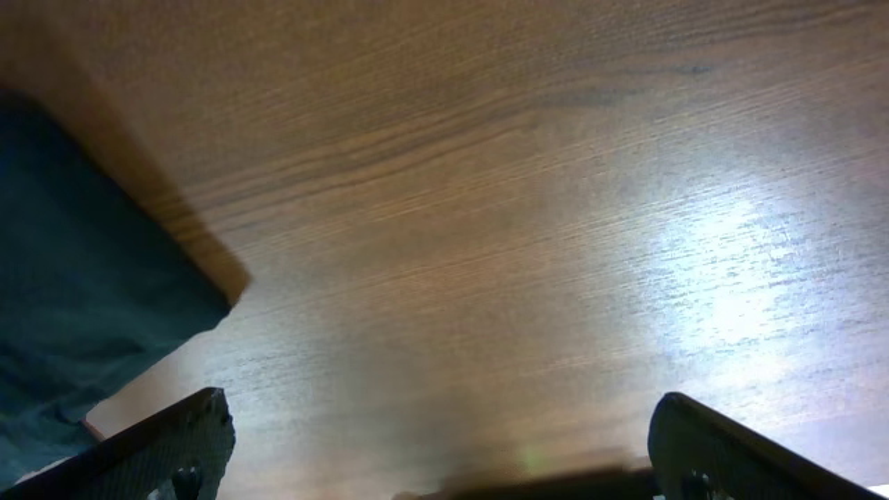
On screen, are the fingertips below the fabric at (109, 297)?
yes

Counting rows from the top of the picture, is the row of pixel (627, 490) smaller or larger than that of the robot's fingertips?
larger

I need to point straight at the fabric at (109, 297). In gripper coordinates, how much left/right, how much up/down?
231mm to the left, 88mm down

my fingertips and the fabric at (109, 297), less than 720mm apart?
yes

